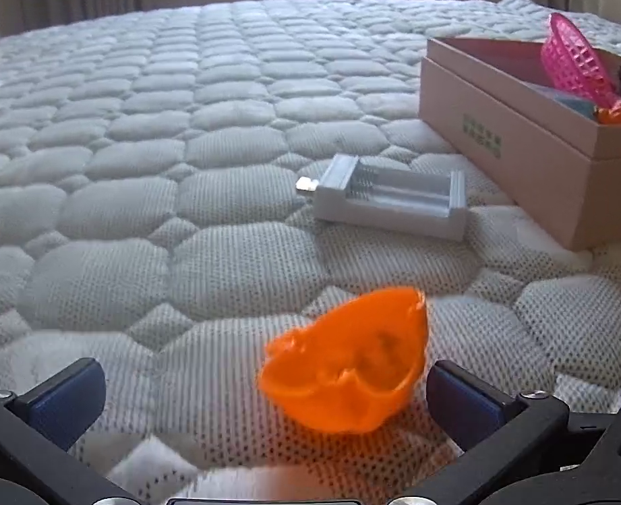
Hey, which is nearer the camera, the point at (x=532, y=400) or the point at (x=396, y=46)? point at (x=532, y=400)
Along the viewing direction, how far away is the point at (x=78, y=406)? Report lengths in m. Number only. 0.110
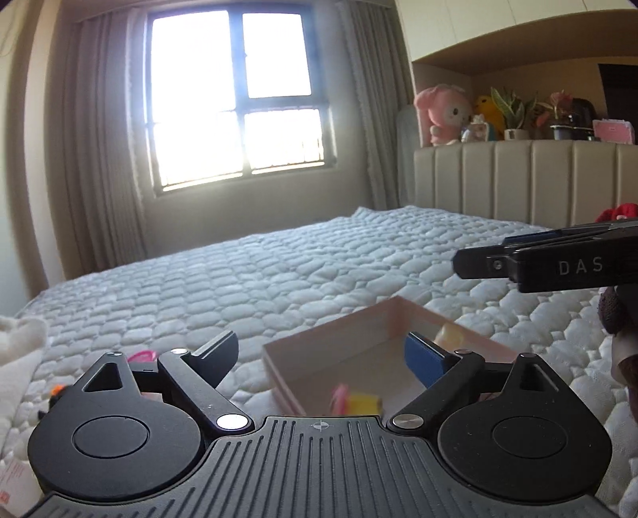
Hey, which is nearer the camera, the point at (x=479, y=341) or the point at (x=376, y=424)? point at (x=376, y=424)
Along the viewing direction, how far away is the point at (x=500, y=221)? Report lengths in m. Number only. 1.021
